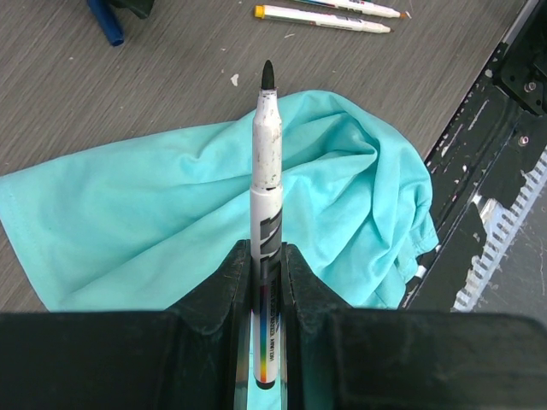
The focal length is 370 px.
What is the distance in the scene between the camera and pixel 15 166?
28.1cm

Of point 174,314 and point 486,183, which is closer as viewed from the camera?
point 174,314

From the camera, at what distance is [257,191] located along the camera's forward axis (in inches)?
4.14

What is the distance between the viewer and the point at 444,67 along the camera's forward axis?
368 mm

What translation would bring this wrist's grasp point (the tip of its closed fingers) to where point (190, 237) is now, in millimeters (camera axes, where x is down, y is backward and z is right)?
(6, -140, -61)

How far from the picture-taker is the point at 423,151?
0.36 meters

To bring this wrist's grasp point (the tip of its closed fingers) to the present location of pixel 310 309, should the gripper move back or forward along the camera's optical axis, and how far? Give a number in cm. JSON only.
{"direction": "back", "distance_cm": 7.0}

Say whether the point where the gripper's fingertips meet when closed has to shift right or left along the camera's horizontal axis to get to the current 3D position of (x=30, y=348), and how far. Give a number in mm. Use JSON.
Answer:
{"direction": "left", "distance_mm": 17}

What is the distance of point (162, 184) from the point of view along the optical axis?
0.29 metres

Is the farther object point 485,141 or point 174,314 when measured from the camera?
point 485,141

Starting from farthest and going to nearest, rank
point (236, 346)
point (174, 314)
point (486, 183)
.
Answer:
point (486, 183)
point (236, 346)
point (174, 314)

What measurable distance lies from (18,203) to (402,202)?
1.008 feet

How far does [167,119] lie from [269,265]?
22.8 cm

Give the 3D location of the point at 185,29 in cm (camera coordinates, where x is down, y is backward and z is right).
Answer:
(-14.8, -30.9, -7.4)

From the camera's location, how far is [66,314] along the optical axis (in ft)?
0.11

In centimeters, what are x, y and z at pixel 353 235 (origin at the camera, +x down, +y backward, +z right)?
(2.6, -31.5, 6.8)

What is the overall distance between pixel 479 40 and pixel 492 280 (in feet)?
0.81

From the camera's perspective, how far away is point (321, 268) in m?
0.30

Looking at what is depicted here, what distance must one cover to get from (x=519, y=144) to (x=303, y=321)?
0.41 metres

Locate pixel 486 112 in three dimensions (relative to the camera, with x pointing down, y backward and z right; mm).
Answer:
(-95, -379, 218)

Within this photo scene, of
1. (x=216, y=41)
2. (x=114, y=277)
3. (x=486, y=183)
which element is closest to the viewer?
(x=114, y=277)

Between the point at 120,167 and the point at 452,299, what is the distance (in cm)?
33.1

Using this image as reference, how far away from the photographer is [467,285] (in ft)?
1.22

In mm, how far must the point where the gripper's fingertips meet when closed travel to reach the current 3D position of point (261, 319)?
34

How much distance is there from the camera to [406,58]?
35.8 centimetres

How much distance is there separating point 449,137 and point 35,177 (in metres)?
0.37

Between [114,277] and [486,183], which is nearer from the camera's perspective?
[114,277]
